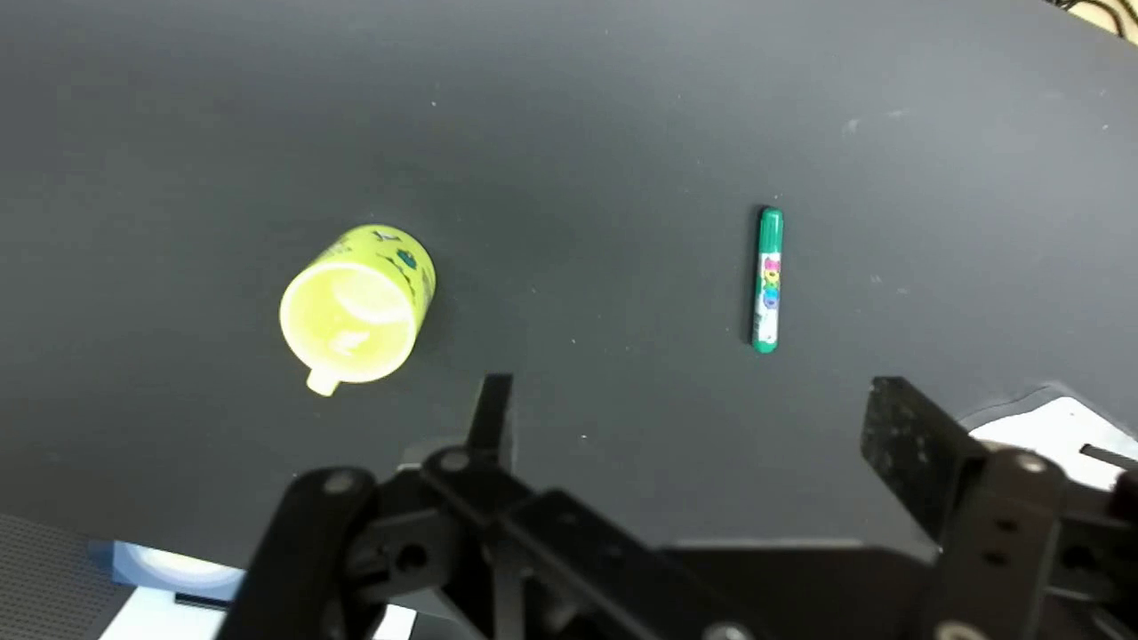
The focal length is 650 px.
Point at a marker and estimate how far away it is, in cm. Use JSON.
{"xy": [768, 278], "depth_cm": 51.0}
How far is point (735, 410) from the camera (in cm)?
58.0
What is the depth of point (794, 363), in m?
0.564
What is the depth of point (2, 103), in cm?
45.4
